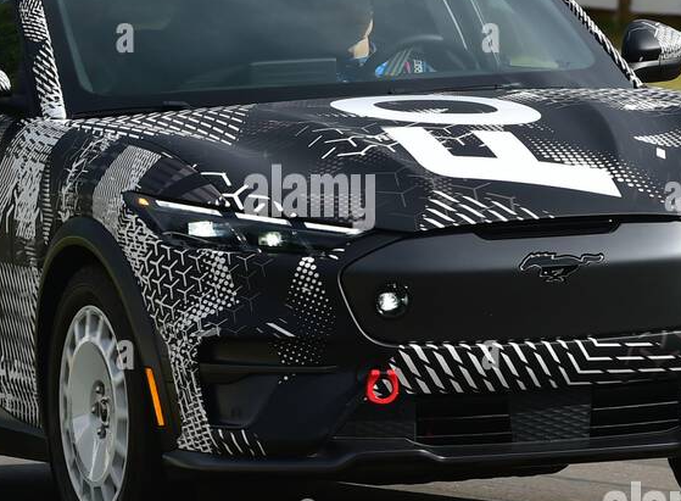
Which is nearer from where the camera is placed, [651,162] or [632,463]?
[651,162]

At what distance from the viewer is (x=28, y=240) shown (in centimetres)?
837

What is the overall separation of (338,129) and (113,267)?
698 mm

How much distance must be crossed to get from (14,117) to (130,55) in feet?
1.27

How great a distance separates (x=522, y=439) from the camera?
7735mm

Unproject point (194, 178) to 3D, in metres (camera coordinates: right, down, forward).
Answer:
(-0.38, -0.19, 7.81)

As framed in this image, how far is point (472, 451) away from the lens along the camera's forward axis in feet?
25.3

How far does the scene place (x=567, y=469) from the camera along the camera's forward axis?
1003 cm

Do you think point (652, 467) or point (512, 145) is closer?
point (512, 145)

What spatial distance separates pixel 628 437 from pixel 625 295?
38 centimetres

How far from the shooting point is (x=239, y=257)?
765 cm

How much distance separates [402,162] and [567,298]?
0.55m

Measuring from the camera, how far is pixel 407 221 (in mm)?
7580

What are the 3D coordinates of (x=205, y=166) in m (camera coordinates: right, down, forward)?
(-0.36, -0.22, 7.83)

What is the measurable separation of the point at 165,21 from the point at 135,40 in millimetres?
108

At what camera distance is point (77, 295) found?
8.14 meters

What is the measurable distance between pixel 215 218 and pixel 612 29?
84.8ft

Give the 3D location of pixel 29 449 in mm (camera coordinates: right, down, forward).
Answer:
(-891, 570, 8522)

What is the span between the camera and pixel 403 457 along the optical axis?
7.68m

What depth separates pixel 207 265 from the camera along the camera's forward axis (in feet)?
25.2
